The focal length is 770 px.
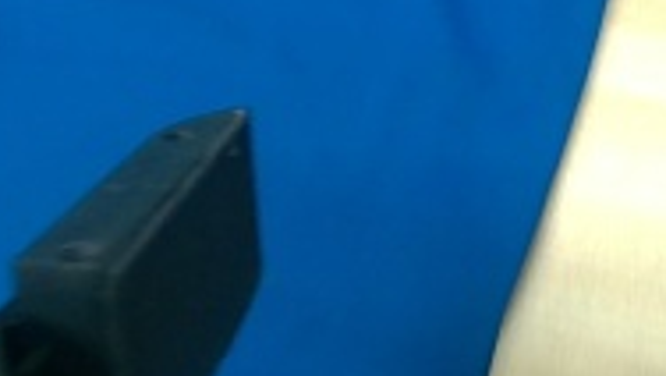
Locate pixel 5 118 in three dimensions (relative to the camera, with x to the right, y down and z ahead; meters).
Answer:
(-0.069, -0.016, 0.180)

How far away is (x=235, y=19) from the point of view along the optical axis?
0.584ft

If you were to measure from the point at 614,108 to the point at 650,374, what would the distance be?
0.051 meters

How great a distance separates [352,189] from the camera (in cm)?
14.9

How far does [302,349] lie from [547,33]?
0.079 metres

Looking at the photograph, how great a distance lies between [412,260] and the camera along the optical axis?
0.139 meters

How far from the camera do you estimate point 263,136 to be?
0.528ft

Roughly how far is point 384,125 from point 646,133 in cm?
5.1

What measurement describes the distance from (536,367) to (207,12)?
109 mm

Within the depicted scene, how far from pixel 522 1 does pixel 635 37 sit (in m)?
0.026

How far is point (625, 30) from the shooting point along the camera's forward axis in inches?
5.96

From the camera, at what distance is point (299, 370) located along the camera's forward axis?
135mm

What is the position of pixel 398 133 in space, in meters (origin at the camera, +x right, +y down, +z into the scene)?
(0.013, -0.011, 0.153)

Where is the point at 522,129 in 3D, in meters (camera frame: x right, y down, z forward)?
(0.037, -0.011, 0.145)

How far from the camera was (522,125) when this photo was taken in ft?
0.478

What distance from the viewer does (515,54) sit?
0.505 feet

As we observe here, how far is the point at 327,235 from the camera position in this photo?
146 millimetres

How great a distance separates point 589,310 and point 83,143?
4.26 inches
